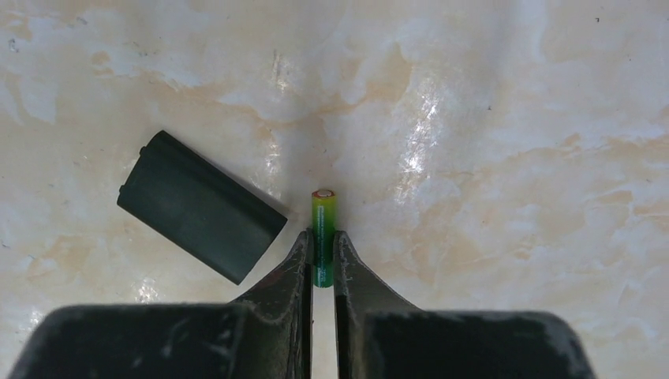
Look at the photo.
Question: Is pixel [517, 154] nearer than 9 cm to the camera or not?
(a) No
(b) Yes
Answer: (a) No

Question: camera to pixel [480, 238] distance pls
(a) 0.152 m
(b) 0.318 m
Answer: (a) 0.152 m

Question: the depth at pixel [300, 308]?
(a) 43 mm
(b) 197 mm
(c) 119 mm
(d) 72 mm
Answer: (d) 72 mm

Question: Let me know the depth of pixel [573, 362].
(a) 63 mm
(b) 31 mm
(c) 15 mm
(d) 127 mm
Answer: (b) 31 mm

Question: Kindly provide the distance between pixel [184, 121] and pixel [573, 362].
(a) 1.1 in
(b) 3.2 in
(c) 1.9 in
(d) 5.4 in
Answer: (d) 5.4 in

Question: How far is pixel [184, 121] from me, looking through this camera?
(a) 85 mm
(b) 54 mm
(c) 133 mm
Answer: (c) 133 mm

